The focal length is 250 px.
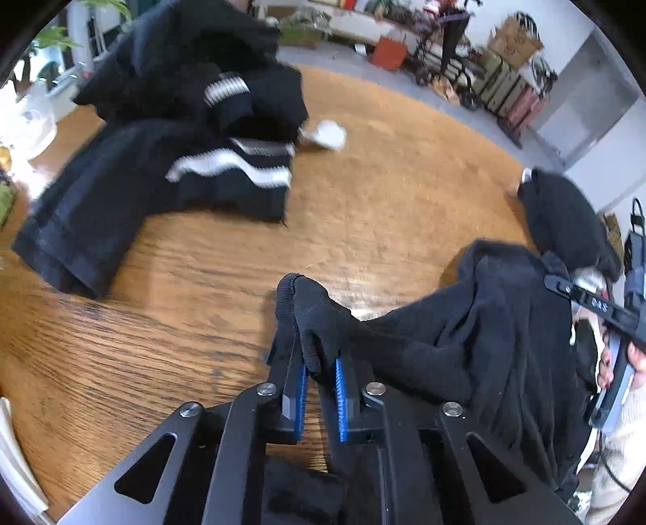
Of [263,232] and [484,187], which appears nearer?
[263,232]

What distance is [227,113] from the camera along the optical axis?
16.6 cm

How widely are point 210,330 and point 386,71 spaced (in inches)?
78.95

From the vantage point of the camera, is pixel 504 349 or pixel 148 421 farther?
pixel 504 349

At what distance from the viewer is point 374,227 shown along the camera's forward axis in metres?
0.21

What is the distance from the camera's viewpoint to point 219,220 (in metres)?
0.18

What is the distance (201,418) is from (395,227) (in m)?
0.21

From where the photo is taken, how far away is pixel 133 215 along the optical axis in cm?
15.1

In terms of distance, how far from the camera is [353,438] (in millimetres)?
65

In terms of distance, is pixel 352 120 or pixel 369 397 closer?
pixel 369 397

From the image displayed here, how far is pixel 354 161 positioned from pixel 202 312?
8.11 inches

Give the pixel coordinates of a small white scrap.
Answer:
[329, 135]

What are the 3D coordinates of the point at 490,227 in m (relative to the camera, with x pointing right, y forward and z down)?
(0.221, 0.266, -0.063)

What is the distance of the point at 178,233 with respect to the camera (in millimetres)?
170

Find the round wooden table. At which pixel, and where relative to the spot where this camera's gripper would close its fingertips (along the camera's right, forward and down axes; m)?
(363, 210), offset (0.040, 0.089, -0.095)

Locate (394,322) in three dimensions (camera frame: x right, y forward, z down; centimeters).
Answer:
(5.2, 17.1, 3.3)

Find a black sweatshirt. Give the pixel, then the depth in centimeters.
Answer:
(477,323), 17.8 centimeters

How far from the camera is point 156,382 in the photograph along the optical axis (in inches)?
5.09

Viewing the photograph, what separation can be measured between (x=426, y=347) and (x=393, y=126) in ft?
0.97

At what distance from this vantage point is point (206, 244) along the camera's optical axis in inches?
6.82
